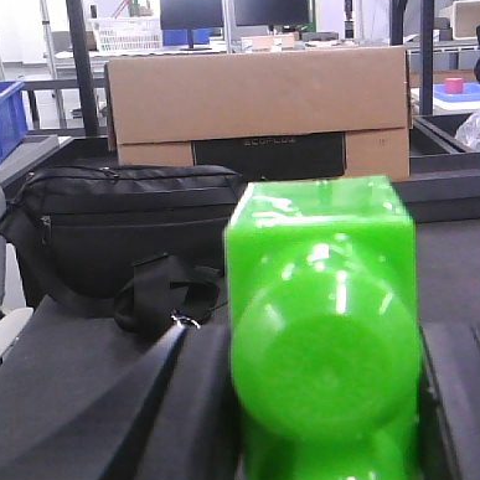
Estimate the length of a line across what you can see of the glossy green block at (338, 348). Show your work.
Actual size ≈ 2.7 cm
Edges: (231, 354), (422, 344)
Size in pixels = √((422 - 231)² + (354 - 344)²) = 191 px
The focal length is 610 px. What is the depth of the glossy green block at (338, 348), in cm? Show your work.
Depth = focal length · actual size / size in pixels = 610 · 2.7 / 191 = 8.6 cm
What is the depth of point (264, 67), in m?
0.922
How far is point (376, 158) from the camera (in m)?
0.982
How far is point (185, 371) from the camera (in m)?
0.090
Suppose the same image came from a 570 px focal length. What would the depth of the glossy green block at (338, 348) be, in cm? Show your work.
Depth = focal length · actual size / size in pixels = 570 · 2.7 / 191 = 8.1 cm
